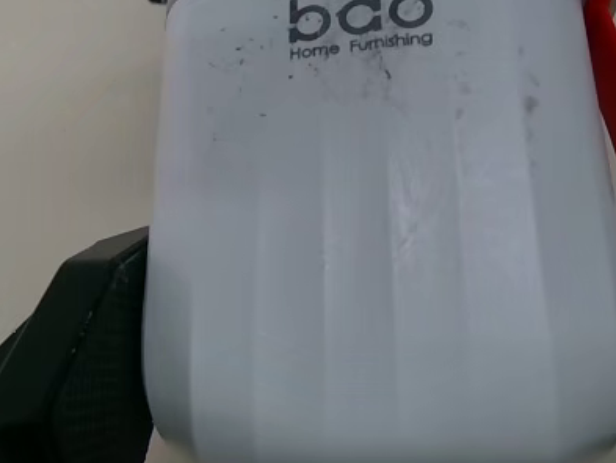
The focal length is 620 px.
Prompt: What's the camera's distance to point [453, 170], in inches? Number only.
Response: 2.8

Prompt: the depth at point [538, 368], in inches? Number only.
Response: 2.5

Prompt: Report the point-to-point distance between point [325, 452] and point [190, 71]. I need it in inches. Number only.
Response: 2.1

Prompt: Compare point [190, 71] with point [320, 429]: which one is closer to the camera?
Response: point [320, 429]

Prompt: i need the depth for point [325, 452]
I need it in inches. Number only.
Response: 2.6

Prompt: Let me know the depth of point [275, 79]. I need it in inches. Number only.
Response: 3.2

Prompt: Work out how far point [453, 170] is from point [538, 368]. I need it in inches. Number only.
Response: 0.9

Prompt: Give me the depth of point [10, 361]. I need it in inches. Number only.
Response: 2.5

